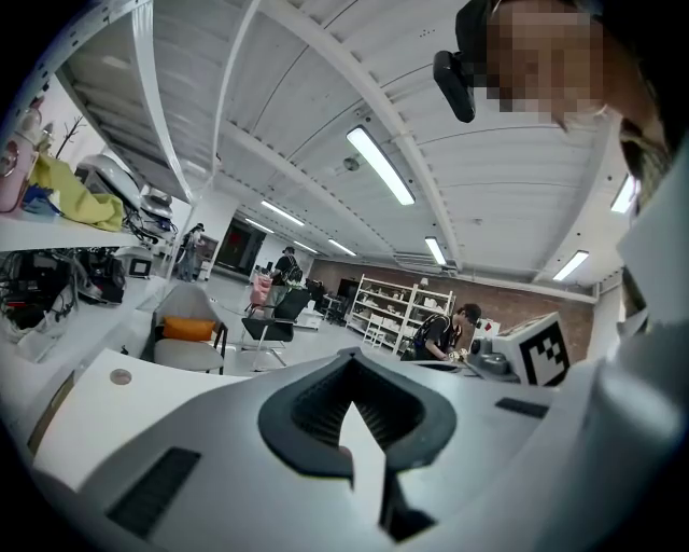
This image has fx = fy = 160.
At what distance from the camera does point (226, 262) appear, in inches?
approximately 170.2 inches

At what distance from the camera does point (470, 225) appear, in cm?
approximately 238.2 centimeters

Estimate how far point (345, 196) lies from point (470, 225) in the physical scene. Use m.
approximately 2.397 meters

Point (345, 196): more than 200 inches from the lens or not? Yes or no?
no

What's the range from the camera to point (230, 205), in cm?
approximately 415.2 centimeters

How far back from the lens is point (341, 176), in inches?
approximately 97.3 inches

